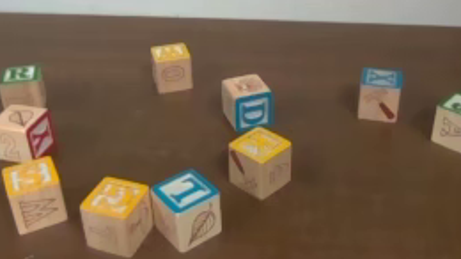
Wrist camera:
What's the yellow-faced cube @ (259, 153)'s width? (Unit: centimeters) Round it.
4 cm.
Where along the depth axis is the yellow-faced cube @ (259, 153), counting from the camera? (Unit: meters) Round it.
0.37 m.
